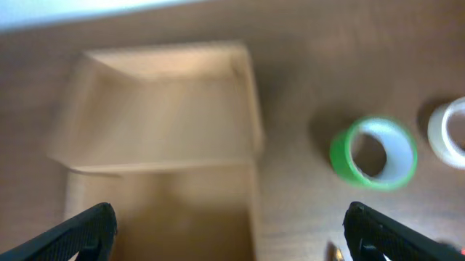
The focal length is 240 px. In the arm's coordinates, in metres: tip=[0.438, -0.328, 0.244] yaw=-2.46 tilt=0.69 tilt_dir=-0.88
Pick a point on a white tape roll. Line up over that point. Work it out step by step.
White tape roll: at (447, 151)
Going straight down, the gripper lands at: (234, 194)
Offset right in the image ≈ 0.301 m
Offset up in the image ≈ 0.062 m
Image right, in the arm's axes = (cos(yaw), sin(yaw)) = (cos(-2.46), sin(-2.46)) = (-0.777, -0.630)
Image up, in the arm's axes = (-sin(yaw), cos(yaw)) = (0.630, -0.777)
Move = offset right · image right + offset up · image up = 0.301 · (-0.777, -0.630) + 0.062 · (0.630, -0.777) = (-0.195, -0.238) m
Goal = tip + move = (0.438, -0.328) + (-0.195, -0.238) = (0.243, -0.566) m
Distance to move = √((-0.195)² + (-0.238)²) = 0.308 m
Already lined up (within 0.02 m)? 0.308 ≥ 0.02, so no
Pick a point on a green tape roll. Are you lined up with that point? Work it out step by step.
Green tape roll: at (393, 136)
Going straight down, the gripper lands at: (234, 194)
Offset right in the image ≈ 0.218 m
Offset up in the image ≈ 0.080 m
Image right, in the arm's axes = (cos(yaw), sin(yaw)) = (cos(-2.46), sin(-2.46)) = (-0.777, -0.630)
Image up, in the arm's axes = (-sin(yaw), cos(yaw)) = (0.630, -0.777)
Move = offset right · image right + offset up · image up = 0.218 · (-0.777, -0.630) + 0.080 · (0.630, -0.777) = (-0.119, -0.199) m
Goal = tip + move = (0.438, -0.328) + (-0.119, -0.199) = (0.319, -0.527) m
Distance to move = √((-0.119)² + (-0.199)²) = 0.232 m
Lined up (within 0.02 m)? 0.232 ≥ 0.02, so no
